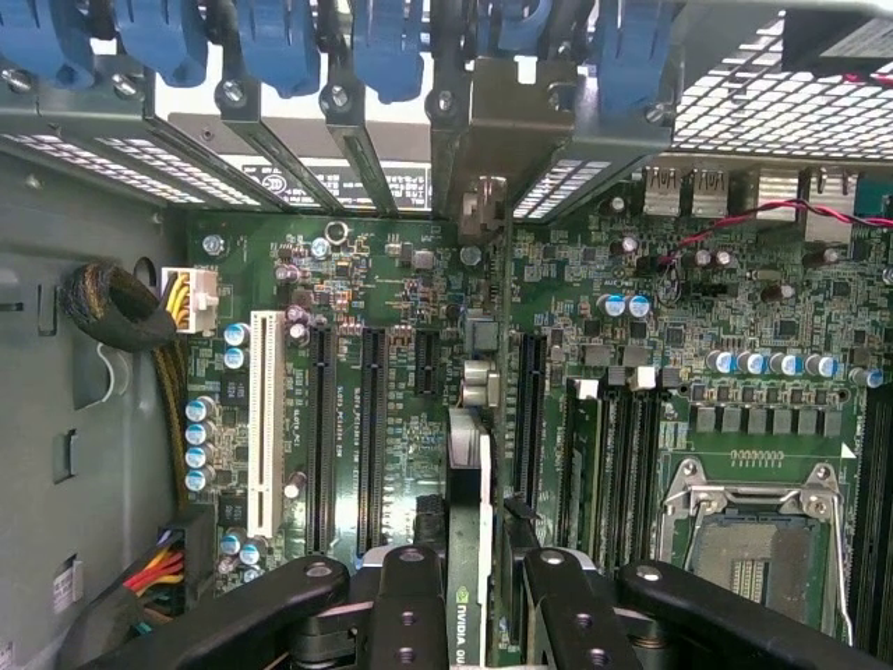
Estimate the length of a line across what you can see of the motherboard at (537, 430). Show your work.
Physical size ≈ 27.2 cm
Edge pixels: (191, 446), (866, 415)
Size in the image = √((866 - 191)² + (446 - 415)²) = 676 px
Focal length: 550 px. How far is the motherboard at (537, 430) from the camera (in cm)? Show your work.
Distance = focal length · physical size / size in the image = 550 · 27.2 / 676 = 22.1 cm
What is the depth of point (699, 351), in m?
0.220
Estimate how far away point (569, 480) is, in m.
0.221
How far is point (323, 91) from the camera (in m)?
0.103
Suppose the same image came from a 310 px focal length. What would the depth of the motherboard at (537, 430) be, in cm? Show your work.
Distance = focal length · physical size / size in the image = 310 · 27.2 / 676 = 12.5 cm
